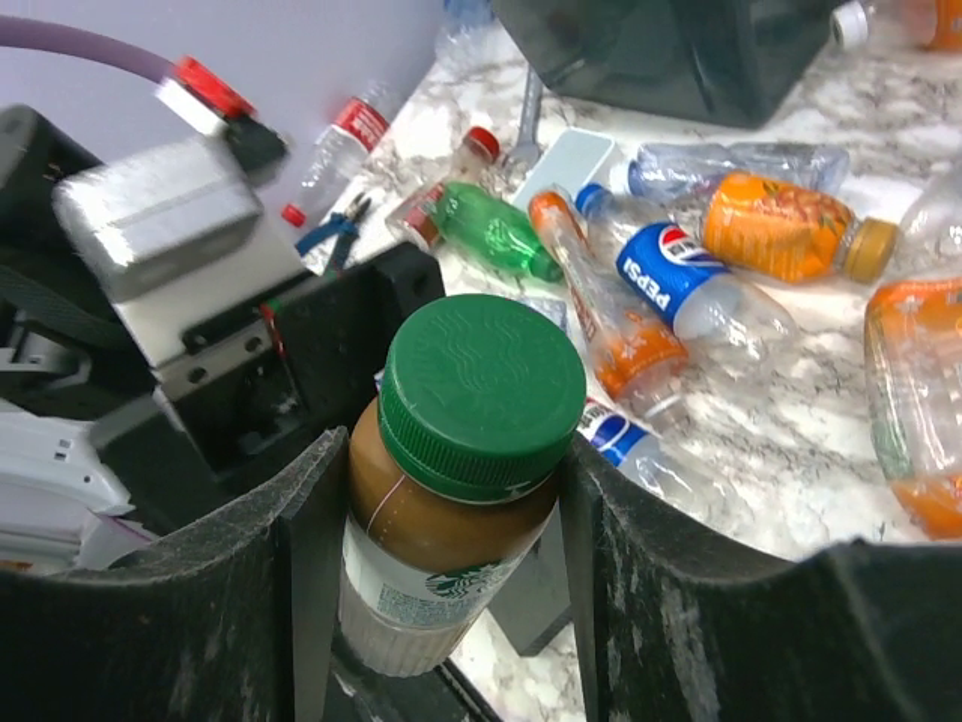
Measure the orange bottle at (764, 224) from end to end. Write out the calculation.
Actual size ≈ 14.8 cm
Edge pixels: (683, 198), (886, 264)
Apparent size = √((886 − 683)² + (264 − 198)²) = 213 px
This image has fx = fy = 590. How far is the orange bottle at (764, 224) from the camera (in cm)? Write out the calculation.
Depth = focal length × actual size ÷ apparent size = 590 × 14.8 ÷ 213 = 41.0 cm
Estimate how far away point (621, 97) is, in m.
0.56
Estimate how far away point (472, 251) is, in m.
0.57
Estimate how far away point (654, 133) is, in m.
0.55
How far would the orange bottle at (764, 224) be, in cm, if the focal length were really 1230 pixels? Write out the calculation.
Depth = focal length × actual size ÷ apparent size = 1230 × 14.8 ÷ 213 = 85.5 cm
